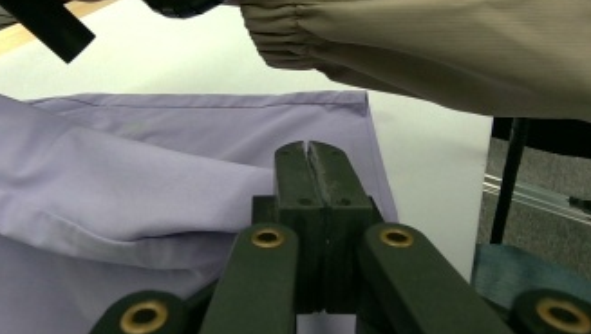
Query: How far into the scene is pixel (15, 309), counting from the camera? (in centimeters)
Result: 21.7 centimeters
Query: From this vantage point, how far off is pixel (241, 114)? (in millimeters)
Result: 370 millimeters
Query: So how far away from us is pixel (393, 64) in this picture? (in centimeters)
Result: 17.3 centimeters
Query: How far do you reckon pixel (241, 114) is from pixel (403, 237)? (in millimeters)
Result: 310 millimeters
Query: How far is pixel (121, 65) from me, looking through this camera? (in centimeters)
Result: 41.4 centimeters
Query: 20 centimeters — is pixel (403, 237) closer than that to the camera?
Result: Yes
